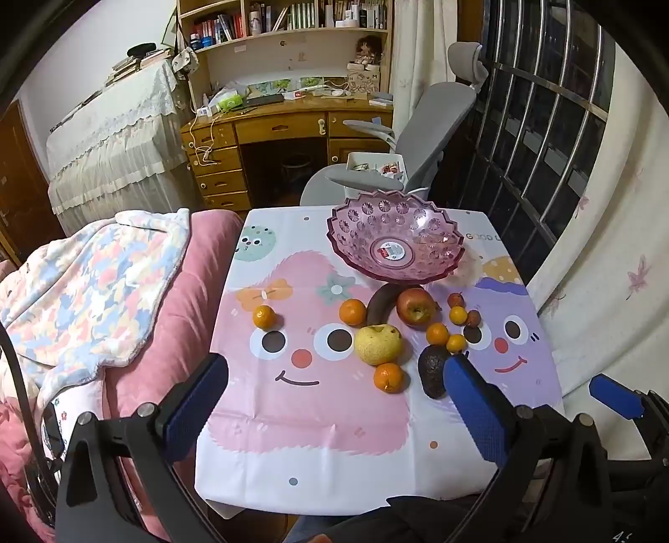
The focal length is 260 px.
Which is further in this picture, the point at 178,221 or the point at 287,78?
the point at 287,78

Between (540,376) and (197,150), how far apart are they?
67.83 inches

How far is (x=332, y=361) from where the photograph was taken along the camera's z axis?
0.403 meters

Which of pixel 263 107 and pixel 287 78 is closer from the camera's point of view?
pixel 263 107

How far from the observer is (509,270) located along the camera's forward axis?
0.512 meters

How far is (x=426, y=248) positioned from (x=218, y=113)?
1419mm

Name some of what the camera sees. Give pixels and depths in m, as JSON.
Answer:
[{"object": "cartoon tablecloth", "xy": [314, 418], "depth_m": 0.347}, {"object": "dark banana", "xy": [383, 302], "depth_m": 0.441}]

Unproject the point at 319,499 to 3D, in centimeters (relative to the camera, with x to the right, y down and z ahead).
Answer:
(-1.9, 30.7, 26.8)

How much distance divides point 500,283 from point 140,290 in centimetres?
98.9

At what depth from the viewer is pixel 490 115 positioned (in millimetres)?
669

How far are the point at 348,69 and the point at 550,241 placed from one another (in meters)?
1.482

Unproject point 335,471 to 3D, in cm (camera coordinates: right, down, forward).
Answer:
(0.4, 26.9, 29.7)

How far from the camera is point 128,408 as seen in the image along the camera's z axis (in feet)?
1.427

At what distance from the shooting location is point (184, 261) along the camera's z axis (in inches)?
28.08

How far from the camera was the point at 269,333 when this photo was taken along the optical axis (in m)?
0.435

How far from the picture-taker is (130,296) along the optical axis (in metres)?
0.628

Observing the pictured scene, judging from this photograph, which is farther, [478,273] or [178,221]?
[178,221]

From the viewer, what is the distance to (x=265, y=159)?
5.267ft
